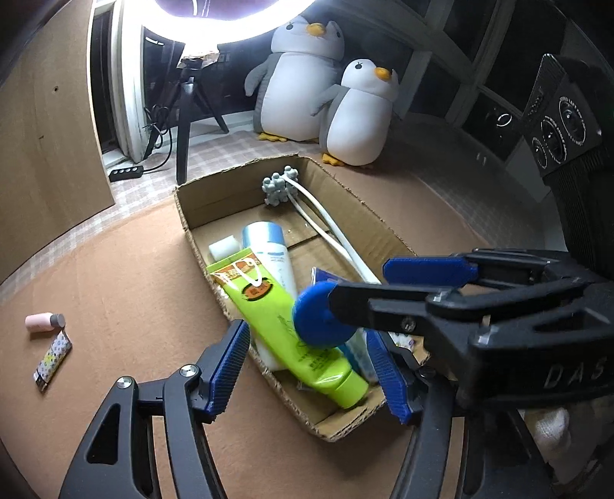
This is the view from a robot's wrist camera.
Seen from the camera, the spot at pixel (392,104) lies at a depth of 325 mm.
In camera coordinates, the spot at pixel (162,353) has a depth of 175 mm.
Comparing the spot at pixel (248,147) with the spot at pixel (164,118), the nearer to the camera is the spot at pixel (164,118).
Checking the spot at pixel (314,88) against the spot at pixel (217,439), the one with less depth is the spot at pixel (217,439).
